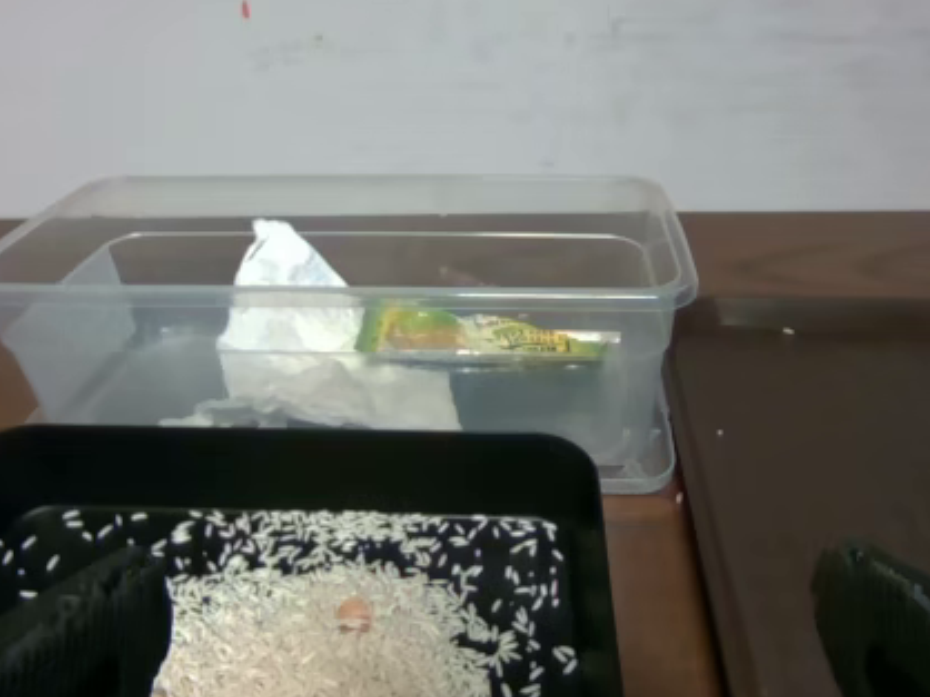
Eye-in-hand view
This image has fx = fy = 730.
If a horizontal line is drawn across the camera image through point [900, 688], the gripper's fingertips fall above it.
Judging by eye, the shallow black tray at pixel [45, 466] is 0.32 m from the camera.
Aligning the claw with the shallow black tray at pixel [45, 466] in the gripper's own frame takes 0.20 m to the left and 0.13 m down.
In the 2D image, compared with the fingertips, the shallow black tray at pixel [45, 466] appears higher.
